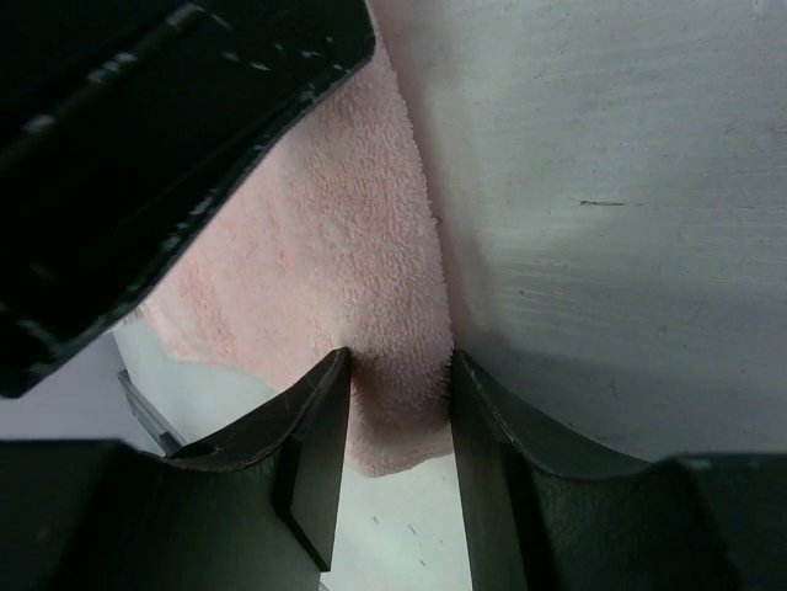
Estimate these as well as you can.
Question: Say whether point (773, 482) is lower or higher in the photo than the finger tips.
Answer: Lower

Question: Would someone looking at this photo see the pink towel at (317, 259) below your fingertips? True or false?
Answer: False

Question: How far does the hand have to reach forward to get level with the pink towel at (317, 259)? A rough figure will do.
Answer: Roughly 1 inch

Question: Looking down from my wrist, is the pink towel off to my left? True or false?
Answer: True

